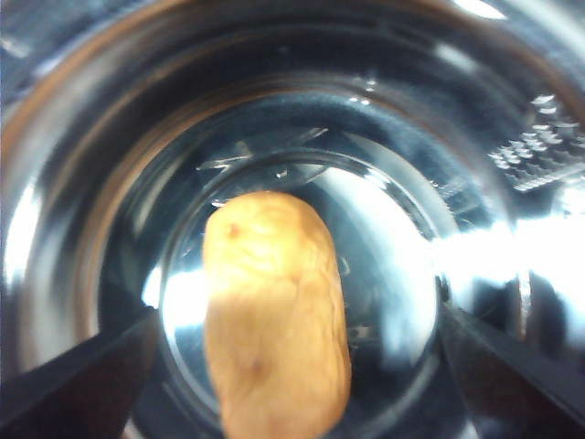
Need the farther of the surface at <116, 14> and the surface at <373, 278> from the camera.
The surface at <373, 278>.
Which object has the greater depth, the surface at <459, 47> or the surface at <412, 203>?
The surface at <412, 203>.
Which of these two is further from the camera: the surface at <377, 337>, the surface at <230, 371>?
The surface at <377, 337>.
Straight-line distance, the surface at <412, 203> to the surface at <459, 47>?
76mm.
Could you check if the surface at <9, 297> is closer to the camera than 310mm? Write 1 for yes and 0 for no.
1
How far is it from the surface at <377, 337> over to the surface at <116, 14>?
153mm.
